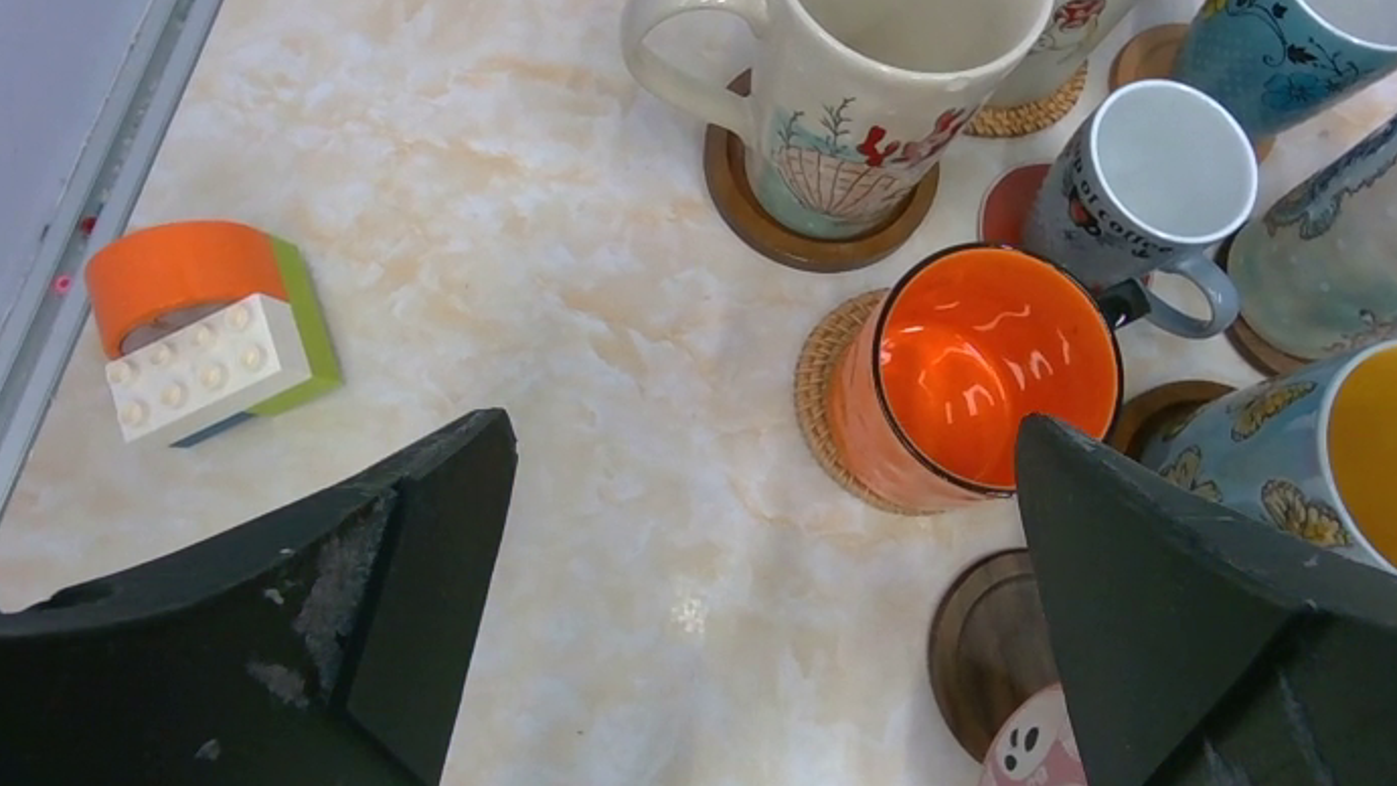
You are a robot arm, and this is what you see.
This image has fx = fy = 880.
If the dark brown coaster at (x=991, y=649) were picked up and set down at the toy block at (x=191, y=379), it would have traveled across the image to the left.
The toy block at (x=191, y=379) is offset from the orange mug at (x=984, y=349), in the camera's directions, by 298 mm to the left, 9 mm down and 56 mm back.
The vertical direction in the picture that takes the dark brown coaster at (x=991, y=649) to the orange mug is up.
